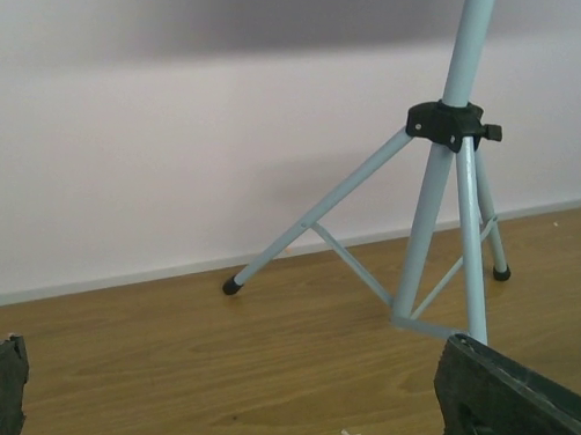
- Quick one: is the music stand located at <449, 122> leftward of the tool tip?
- no
